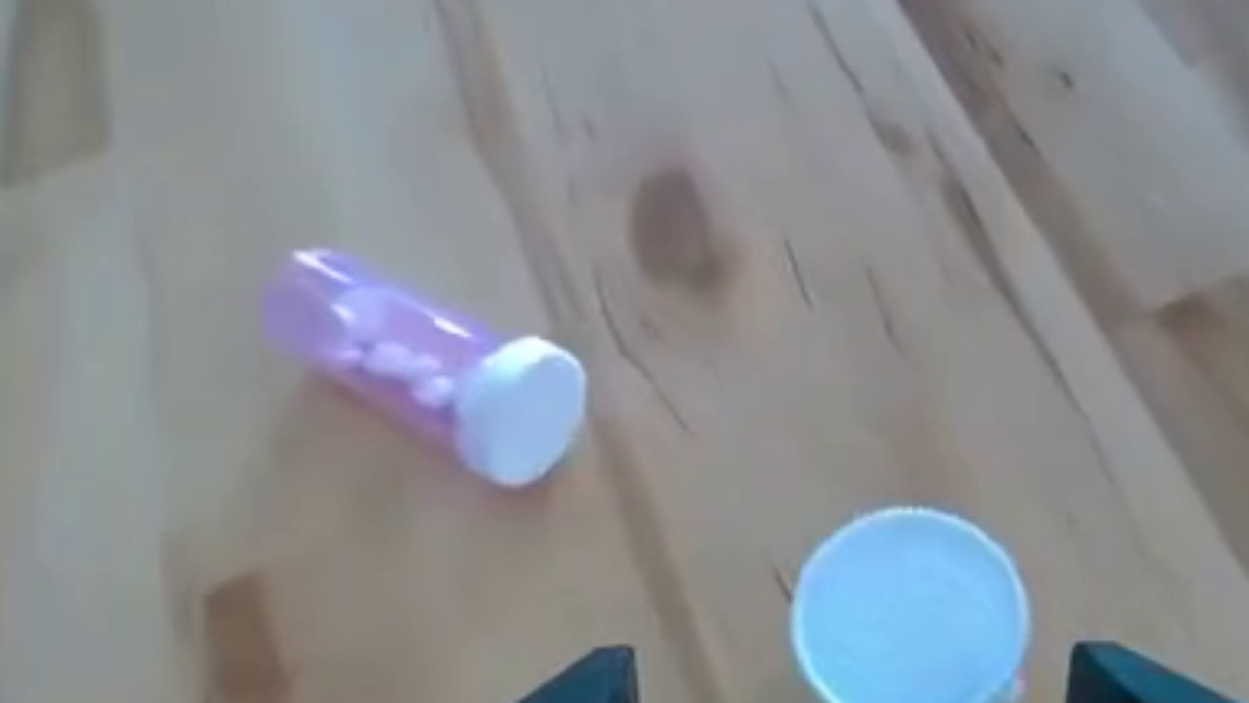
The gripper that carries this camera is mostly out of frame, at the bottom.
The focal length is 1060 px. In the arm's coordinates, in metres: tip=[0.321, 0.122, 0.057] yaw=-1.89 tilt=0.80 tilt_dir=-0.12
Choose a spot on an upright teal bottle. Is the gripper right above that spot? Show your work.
Upright teal bottle: pixel (910, 652)
Going straight down, the gripper lands at: (879, 699)
Offset right in the picture: about 0.003 m
Offset up in the picture: about 0.005 m
Picture right, in the arm's axes = (cos(yaw), sin(yaw)) = (cos(-1.89), sin(-1.89)) = (-0.314, -0.949)
Picture up, in the arm's axes = (-sin(yaw), cos(yaw)) = (0.949, -0.314)
Move = offset right * picture right + offset up * picture up = 0.003 * (-0.314, -0.949) + 0.005 * (0.949, -0.314) = (0.004, -0.004) m
New position = tip + move = (0.321, 0.122) + (0.004, -0.004) = (0.325, 0.118) m
Distance to move = sqrt(0.004^2 + (-0.004)^2) = 0.006 m
Lined up (within 0.02 m)? 0.006 < 0.02, so yes
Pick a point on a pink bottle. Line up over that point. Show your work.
Pink bottle: pixel (426, 367)
Going straight down, the gripper lands at: (879, 699)
Offset right in the picture: about -0.084 m
Offset up in the picture: about 0.075 m
Picture right, in the arm's axes = (cos(yaw), sin(yaw)) = (cos(-1.89), sin(-1.89)) = (-0.314, -0.949)
Picture up, in the arm's axes = (-sin(yaw), cos(yaw)) = (0.949, -0.314)
Move = offset right * picture right + offset up * picture up = -0.084 * (-0.314, -0.949) + 0.075 * (0.949, -0.314) = (0.098, 0.056) m
New position = tip + move = (0.321, 0.122) + (0.098, 0.056) = (0.419, 0.178) m
Distance to move = sqrt(0.098^2 + 0.056^2) = 0.113 m
Lined up before the move (within 0.02 m)? 0.113 >= 0.02, so no
